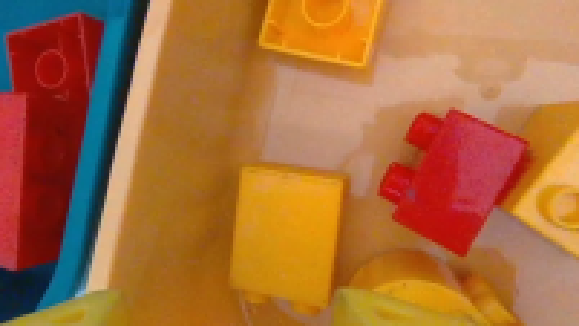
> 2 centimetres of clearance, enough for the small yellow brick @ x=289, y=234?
No.
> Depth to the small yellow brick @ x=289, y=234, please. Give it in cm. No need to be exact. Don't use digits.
Fifteen centimetres.
